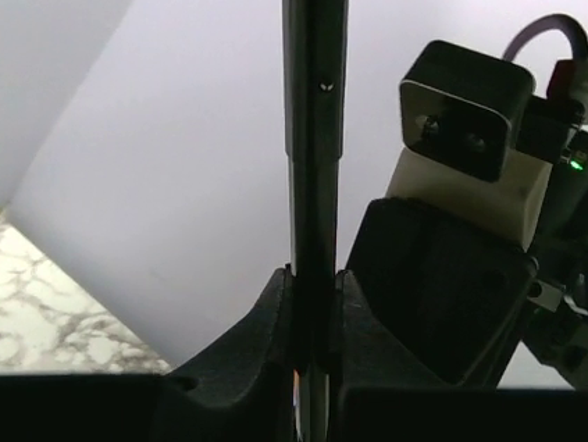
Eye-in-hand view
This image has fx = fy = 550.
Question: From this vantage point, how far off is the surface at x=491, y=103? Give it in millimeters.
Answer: 172 millimeters

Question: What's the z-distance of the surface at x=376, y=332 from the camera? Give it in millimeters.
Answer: 97 millimeters

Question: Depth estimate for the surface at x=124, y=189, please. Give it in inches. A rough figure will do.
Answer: 34 inches

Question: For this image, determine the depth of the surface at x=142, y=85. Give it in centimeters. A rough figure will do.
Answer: 82 centimeters

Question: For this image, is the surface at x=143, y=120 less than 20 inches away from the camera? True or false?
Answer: False

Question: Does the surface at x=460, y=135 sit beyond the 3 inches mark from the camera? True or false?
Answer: True

